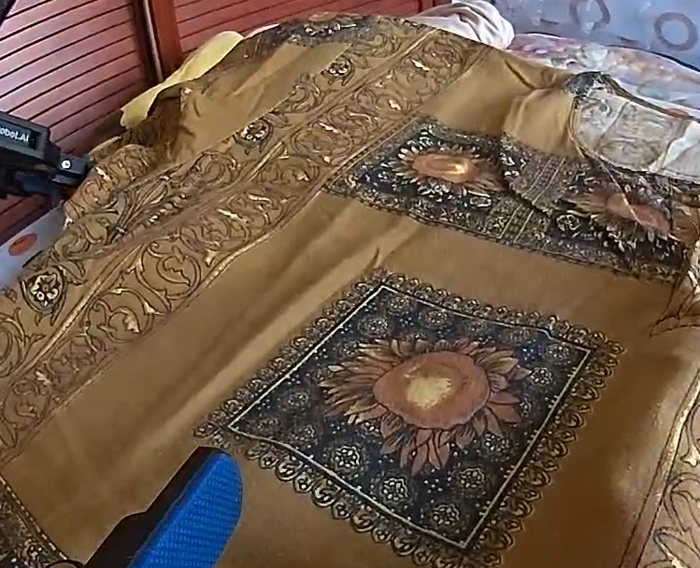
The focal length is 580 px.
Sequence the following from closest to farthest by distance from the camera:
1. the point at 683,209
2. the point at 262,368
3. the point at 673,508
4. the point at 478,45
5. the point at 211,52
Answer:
the point at 673,508 → the point at 262,368 → the point at 683,209 → the point at 478,45 → the point at 211,52

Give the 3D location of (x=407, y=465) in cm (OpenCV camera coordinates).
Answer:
(1.7, 5.7, 17.7)

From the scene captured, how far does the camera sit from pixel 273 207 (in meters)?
0.298

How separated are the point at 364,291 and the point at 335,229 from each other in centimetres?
4.8

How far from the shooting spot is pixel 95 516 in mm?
169

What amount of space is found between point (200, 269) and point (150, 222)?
0.174ft

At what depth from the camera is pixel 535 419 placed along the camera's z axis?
184mm

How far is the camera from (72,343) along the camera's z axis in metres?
0.240

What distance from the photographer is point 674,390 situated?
0.174 metres

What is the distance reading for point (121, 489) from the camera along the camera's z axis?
17.7 cm

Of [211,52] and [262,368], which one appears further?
[211,52]

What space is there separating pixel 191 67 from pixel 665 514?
0.664m

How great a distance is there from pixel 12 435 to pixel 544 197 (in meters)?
0.277

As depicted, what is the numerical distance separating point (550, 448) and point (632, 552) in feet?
0.156

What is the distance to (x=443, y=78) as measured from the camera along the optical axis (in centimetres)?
36.5

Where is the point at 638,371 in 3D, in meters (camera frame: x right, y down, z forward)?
(0.102, 0.032, 0.188)

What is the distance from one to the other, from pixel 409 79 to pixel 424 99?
1.9 centimetres

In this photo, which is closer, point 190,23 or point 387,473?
point 387,473

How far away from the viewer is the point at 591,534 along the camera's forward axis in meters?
0.140

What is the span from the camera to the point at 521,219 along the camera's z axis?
28.0 centimetres

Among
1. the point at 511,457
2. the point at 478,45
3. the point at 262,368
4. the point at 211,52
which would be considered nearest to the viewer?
the point at 511,457

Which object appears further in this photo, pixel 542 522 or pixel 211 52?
pixel 211 52

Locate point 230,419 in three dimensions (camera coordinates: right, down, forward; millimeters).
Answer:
(-43, 46, 198)
